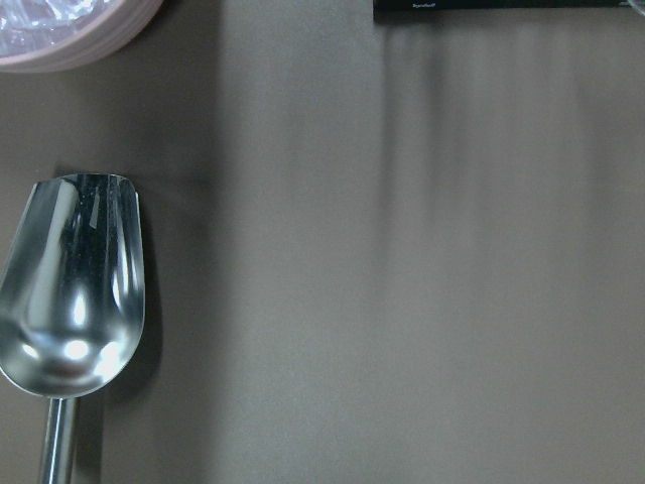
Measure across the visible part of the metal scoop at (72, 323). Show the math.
Physical span ≈ 17.9 cm
Endpoints: (72, 174), (72, 449)
Span in the image = 449 - 174 = 275 px
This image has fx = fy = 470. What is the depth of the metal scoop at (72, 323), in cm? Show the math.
Depth = focal length * physical span / span in the image = 470 * 17.9 / 275 = 30.6 cm
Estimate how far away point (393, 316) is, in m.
0.338
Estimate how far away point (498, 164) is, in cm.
33.5
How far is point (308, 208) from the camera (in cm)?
33.4
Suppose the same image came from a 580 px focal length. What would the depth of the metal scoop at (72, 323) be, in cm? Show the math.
Depth = focal length * physical span / span in the image = 580 * 17.9 / 275 = 37.8 cm
